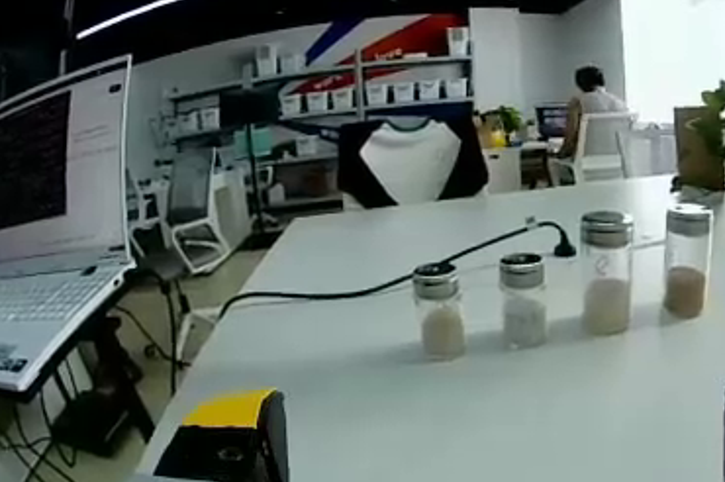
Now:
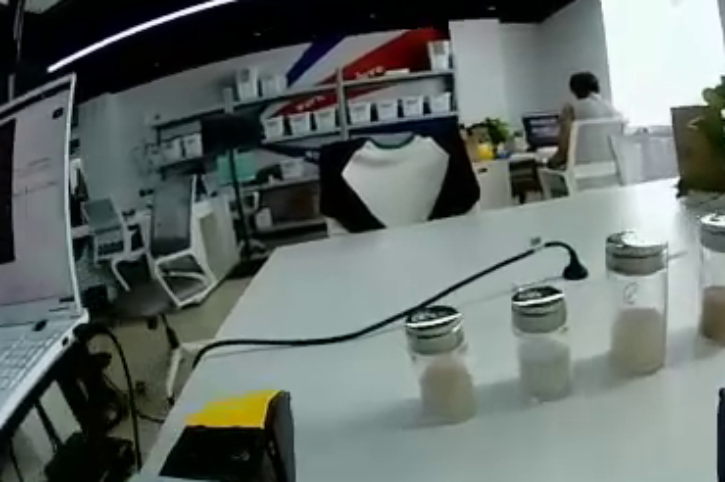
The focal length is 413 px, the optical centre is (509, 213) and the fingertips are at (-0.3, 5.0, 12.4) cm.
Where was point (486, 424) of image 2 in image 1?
[474, 363]
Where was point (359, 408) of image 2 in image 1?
[367, 348]
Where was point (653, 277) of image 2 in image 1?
[621, 251]
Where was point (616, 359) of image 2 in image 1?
[586, 319]
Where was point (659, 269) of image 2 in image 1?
[626, 244]
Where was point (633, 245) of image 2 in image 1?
[604, 221]
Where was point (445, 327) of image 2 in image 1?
[445, 278]
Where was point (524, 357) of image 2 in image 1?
[507, 312]
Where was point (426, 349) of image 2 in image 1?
[428, 295]
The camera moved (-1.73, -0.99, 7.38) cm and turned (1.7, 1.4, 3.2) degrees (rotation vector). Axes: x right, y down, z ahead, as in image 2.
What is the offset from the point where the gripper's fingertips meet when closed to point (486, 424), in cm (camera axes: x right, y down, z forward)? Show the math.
Match in image 1: (474, 363)
Lens distortion: too large to triangulate
Depth by eye: about 29.5 cm
Right of the camera: about -1.7 cm
Down from the camera: about 16.7 cm
From the fingertips = (right, down, depth) - fingertips = (-1.7, 16.7, 29.5) - (-0.3, 5.0, 12.4) = (-1.4, 11.7, 17.1) cm
Between the fingers? no
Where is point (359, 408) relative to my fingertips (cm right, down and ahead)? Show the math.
Match in image 1: (367, 348)
Lens distortion: too large to triangulate
Depth by eye: about 32.0 cm
Right of the camera: about -13.3 cm
Down from the camera: about 17.4 cm
From the fingertips = (right, down, depth) - fingertips = (-13.3, 17.4, 32.0) - (-0.3, 5.0, 12.4) = (-13.0, 12.4, 19.6) cm
Between the fingers? no
